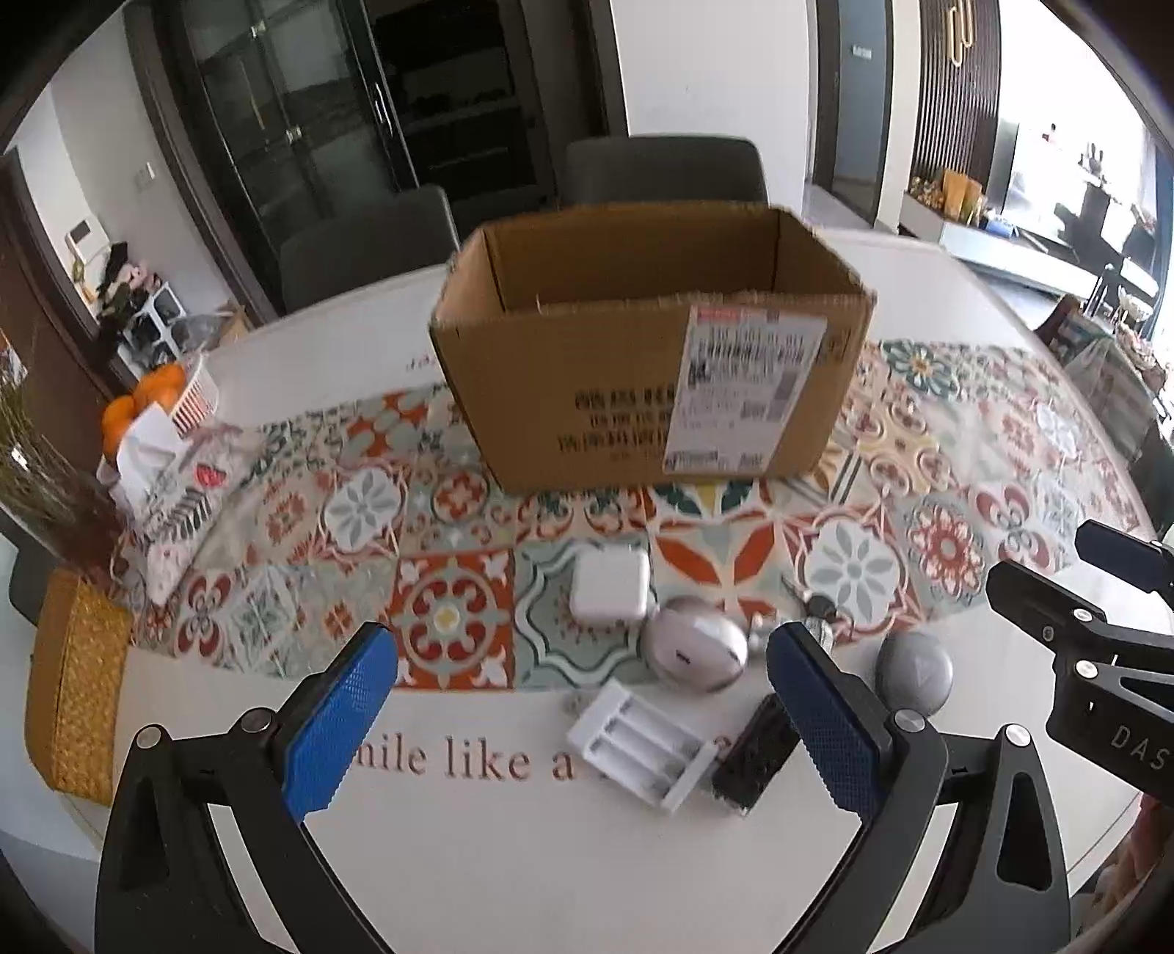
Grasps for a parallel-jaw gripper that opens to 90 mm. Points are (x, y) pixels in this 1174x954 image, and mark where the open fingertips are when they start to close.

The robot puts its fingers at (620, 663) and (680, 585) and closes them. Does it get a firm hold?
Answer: Yes

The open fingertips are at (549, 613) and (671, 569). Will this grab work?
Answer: Yes

